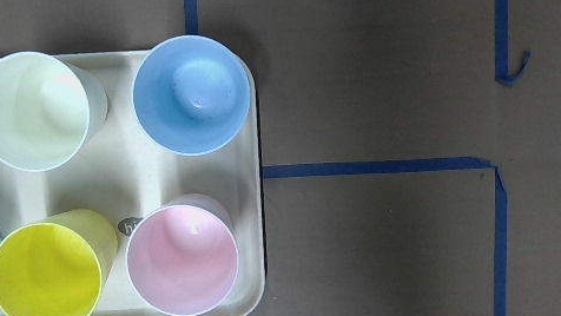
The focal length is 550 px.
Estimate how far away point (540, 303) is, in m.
0.45
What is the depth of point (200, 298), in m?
0.39
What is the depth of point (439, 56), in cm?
42.5
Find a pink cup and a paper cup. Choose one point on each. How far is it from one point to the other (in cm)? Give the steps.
Pink cup: pixel (182, 257), depth ~ 44.1 cm
Paper cup: pixel (53, 264), depth ~ 42.6 cm
Offset across the image ~ 9.8 cm
Depth offset = 44.1 - 42.6 = 1.5 cm
Total distance = sqrt(offset across the image**2 + depth offset**2) = sqrt(9.8**2 + 1.5**2) = 9.9 cm
